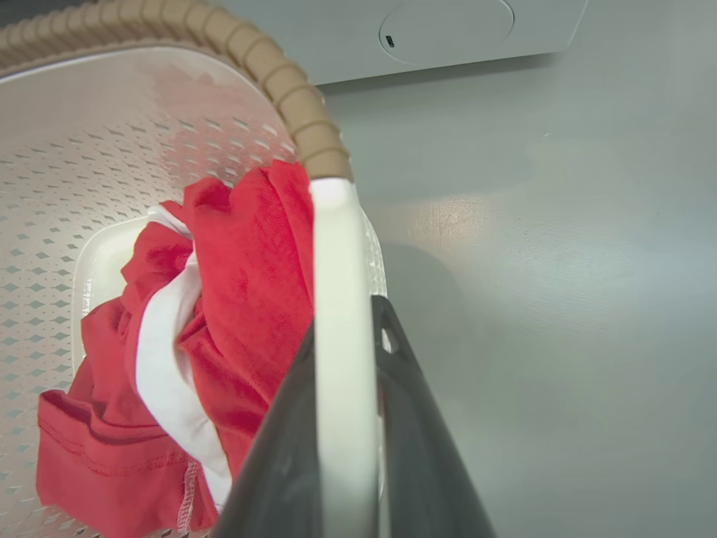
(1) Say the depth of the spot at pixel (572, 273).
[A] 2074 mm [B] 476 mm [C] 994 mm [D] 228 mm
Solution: D
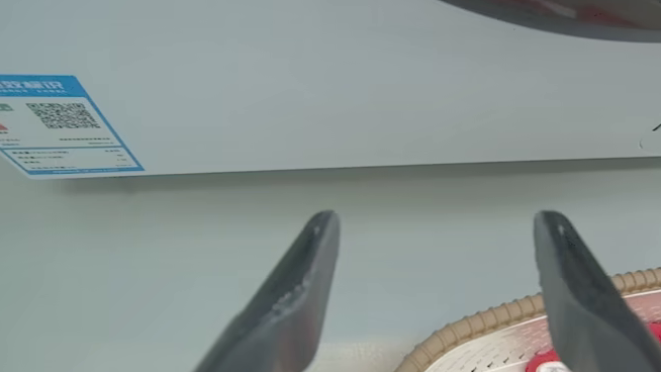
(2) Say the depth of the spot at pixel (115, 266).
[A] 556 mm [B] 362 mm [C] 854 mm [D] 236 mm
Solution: B
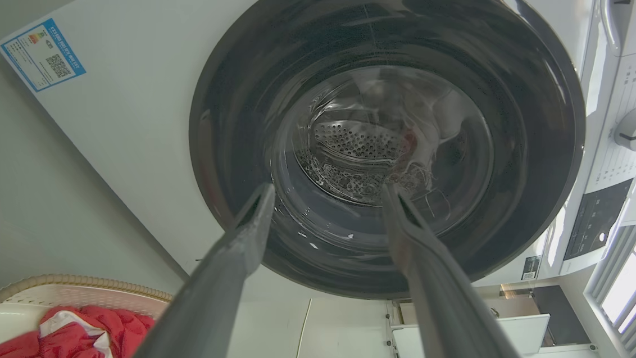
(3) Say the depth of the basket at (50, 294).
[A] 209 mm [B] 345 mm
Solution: B
